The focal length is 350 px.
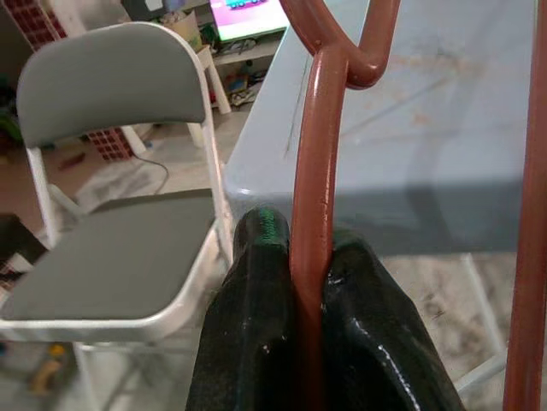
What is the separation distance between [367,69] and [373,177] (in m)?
0.055

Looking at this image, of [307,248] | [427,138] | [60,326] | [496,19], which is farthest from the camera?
[60,326]

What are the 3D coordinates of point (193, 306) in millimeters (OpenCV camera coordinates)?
(-143, 177, 596)

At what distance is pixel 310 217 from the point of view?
0.071 meters

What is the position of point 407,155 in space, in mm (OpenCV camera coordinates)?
(56, -21, 148)

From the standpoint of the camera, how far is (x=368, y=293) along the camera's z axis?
0.061 m

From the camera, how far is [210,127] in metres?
0.693

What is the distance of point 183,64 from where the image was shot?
0.671m

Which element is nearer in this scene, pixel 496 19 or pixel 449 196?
pixel 449 196

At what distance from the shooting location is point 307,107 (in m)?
0.081

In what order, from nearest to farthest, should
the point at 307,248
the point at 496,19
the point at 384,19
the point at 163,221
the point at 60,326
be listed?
the point at 307,248, the point at 384,19, the point at 496,19, the point at 60,326, the point at 163,221

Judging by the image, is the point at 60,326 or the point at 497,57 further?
the point at 60,326

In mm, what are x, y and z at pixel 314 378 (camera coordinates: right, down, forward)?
(7, 32, 64)

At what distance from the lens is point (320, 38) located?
87 millimetres

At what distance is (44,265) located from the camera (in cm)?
78.7

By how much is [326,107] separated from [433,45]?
190 mm

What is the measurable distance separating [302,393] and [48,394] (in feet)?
4.052

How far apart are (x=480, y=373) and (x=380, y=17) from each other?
2.452 ft

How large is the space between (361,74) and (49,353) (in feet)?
4.428

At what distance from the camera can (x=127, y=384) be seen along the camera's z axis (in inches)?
36.32

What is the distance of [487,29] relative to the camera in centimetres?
21.9

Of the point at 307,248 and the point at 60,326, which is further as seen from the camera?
the point at 60,326

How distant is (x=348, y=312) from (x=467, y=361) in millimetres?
894
